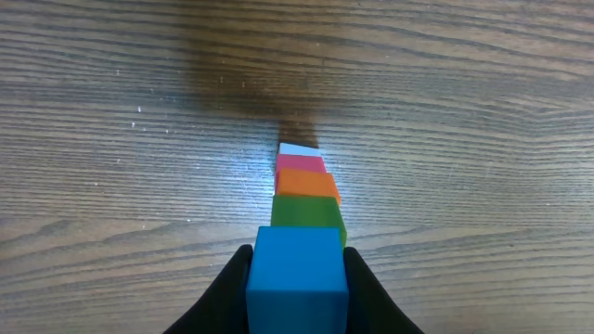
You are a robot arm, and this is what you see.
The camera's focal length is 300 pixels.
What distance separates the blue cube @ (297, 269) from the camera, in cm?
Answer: Approximately 8.0 centimeters
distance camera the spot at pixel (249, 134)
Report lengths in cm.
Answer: Approximately 19.3 centimeters
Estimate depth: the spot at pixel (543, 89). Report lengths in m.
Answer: Approximately 0.191 meters
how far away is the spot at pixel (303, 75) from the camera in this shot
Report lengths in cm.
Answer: Approximately 18.1 centimeters
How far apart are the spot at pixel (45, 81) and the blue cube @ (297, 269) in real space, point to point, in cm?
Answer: Approximately 19.2 centimeters
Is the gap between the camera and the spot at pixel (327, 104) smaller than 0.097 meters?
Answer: No
